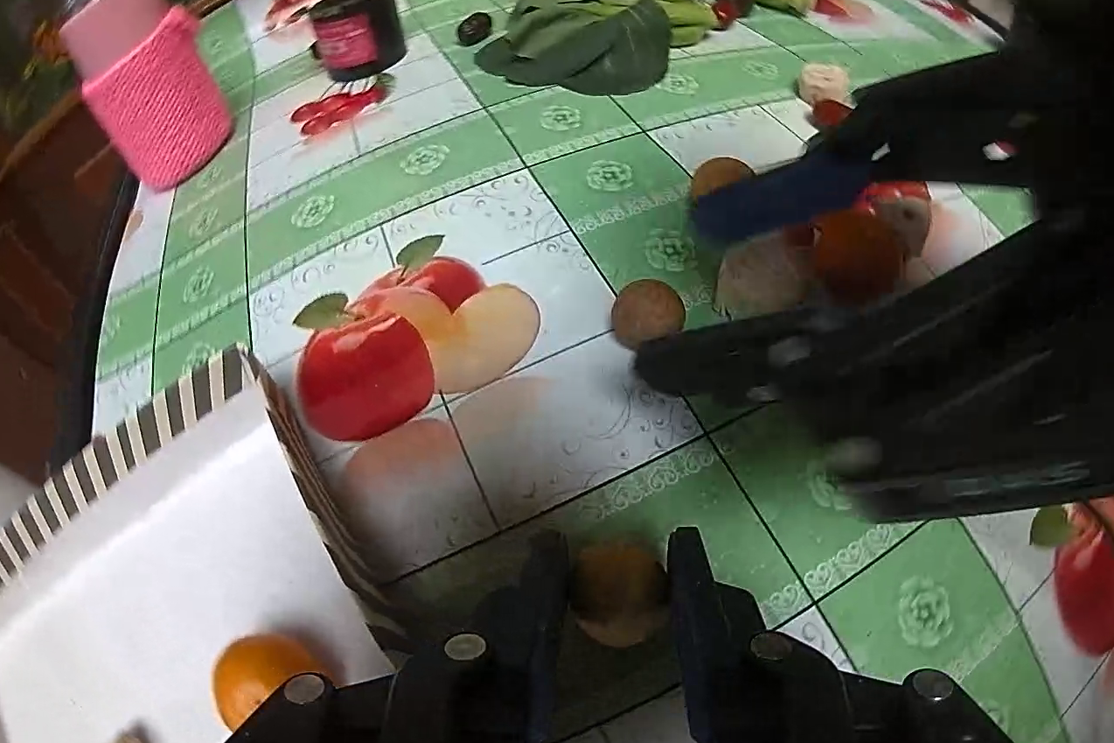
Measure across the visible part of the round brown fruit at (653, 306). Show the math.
Actual size ≈ 2.2 cm
Edge pixels: (612, 324), (678, 296)
Apparent size = √((678 - 612)² + (324 - 296)²) = 72 px
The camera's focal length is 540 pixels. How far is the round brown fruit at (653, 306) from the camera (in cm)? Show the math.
Distance from the camera = focal length × actual size / apparent size = 540 × 2.2 / 72 = 16.5 cm
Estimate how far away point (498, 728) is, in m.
0.066
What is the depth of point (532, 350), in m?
0.174
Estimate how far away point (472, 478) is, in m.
0.155
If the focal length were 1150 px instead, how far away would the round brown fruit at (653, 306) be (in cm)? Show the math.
Distance from the camera = focal length × actual size / apparent size = 1150 × 2.2 / 72 = 35.1 cm
